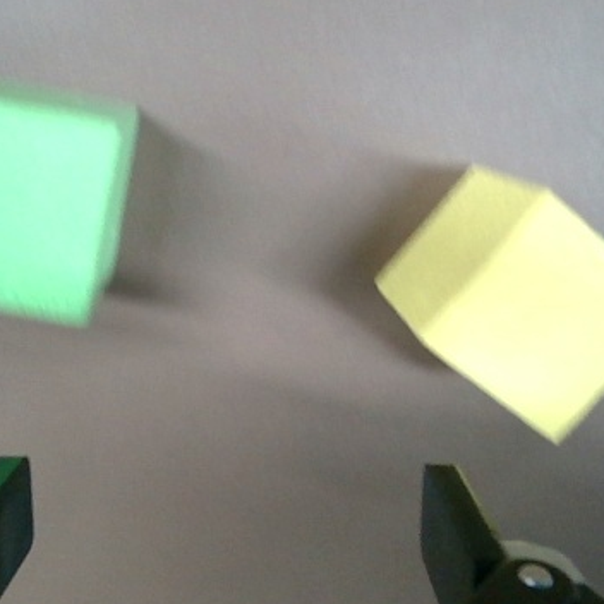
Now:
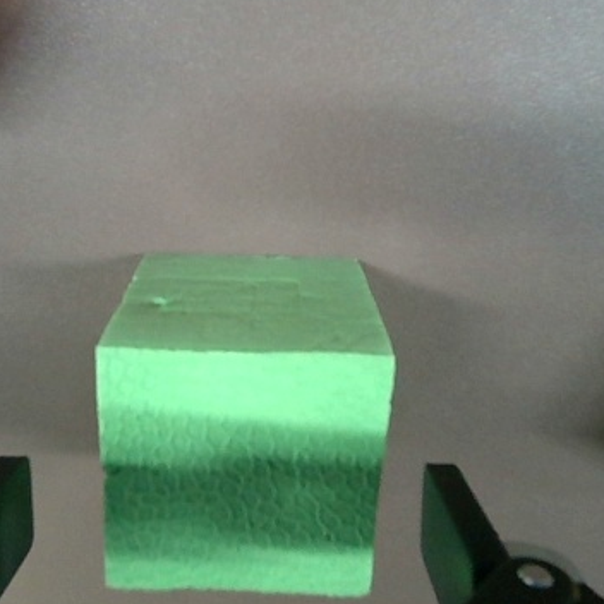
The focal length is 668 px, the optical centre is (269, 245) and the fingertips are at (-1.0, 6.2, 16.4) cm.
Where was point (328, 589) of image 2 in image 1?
[53, 313]
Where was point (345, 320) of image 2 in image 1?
[97, 110]
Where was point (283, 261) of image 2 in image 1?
[75, 91]
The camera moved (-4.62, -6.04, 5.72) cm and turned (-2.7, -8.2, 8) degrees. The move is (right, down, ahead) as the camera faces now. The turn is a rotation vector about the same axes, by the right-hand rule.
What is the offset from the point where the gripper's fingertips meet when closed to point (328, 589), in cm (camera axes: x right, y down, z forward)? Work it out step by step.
Same point in image 1: (53, 313)
Lens distortion: small
Corrected for the turn = (53, 313) rotated by (2.7, 8.2, -8) degrees = (164, 301)
Shift in y = 301 − 589 = -288 px
Pixels from centre = 301 − 245 = 56 px
Depth = (focal length × move down − pixels from centre × move ahead) ÷ shift = (668 × (-6.04) − 56 × 5.72) ÷ (-288) = (-4034.72 − 320.32) ÷ (-288) = -4355.04 ÷ (-288) = 15.1 cm
Right of the camera = (x − centre x) × depth ÷ focal length = (328 − 269) × 15.1 ÷ 668 = 1.3 cm
Down from the camera = (y − centre y) × depth ÷ focal length = (589 − 245) × 15.1 ÷ 668 = 7.8 cm
From the fingertips = (right, down, depth) − fingertips = (1.3, 7.8, 15.1) − (-1.0, 6.2, 16.4) = (2.3, 1.6, -1.3) cm
Between the fingers? maybe
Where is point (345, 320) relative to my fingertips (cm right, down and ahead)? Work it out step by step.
Same point in image 1: (97, 110)
Lens distortion: small
Corrected for the turn = (97, 110) rotated by (2.7, 8.2, -8) degrees = (176, 100)
Shift in y = 100 − 320 = -220 px
Pixels from centre = 100 − 245 = -145 px
Depth = (focal length × move down − pixels from centre × move ahead) ÷ shift = (668 × (-6.04) − (-145) × 5.72) ÷ (-220) = (-4034.72 − (-829.4)) ÷ (-220) = -3205.32 ÷ (-220) = 14.6 cm
Right of the camera = (x − centre x) × depth ÷ focal length = (345 − 269) × 14.6 ÷ 668 = 1.7 cm
Down from the camera = (y − centre y) × depth ÷ focal length = (320 − 245) × 14.6 ÷ 668 = 1.6 cm
From the fingertips = (right, down, depth) − fingertips = (1.7, 1.6, 14.6) − (-1.0, 6.2, 16.4) = (2.7, -4.6, -1.8) cm
Between the fingers? no
